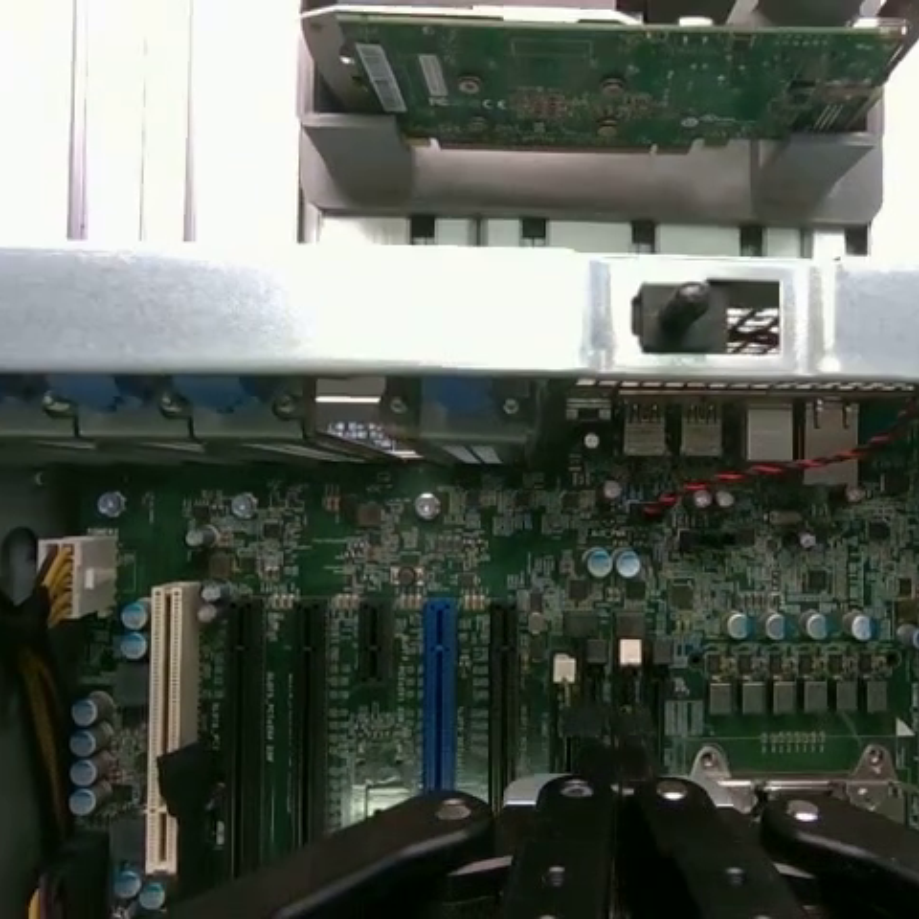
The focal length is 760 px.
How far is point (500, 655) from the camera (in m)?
0.239
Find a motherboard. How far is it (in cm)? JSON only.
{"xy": [370, 632], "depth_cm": 23.4}
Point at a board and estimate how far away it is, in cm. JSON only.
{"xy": [460, 81], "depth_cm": 21.2}
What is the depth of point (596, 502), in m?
0.248
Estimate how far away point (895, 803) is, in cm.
24.6
